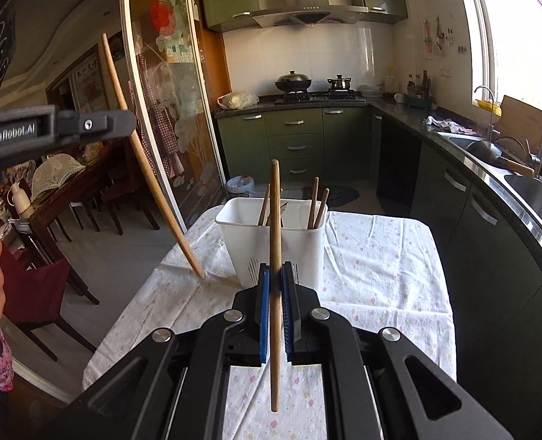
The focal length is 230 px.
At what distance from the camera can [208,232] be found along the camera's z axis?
0.553 m

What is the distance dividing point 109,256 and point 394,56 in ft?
10.962

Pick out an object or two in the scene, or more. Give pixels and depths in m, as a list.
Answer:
- white holder (303,250): 0.284 m

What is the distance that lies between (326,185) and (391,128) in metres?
0.925

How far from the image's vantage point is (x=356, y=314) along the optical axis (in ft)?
1.033

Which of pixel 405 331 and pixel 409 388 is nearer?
pixel 409 388

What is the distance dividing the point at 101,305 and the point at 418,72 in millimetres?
3102

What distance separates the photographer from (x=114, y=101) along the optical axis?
222.2cm

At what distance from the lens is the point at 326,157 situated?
6.162 ft

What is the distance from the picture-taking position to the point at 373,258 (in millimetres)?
412

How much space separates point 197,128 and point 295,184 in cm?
100.6

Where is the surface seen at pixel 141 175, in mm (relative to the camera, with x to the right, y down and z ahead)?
(-1069, -362, 1637)

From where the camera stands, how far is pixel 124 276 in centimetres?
143.0

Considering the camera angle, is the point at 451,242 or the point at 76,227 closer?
the point at 451,242

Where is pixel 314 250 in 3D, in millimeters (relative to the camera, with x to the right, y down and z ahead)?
(54, 38, 280)

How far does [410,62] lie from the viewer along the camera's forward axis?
1.389 m

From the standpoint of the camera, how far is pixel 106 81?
2.041 m

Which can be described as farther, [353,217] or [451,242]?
[451,242]
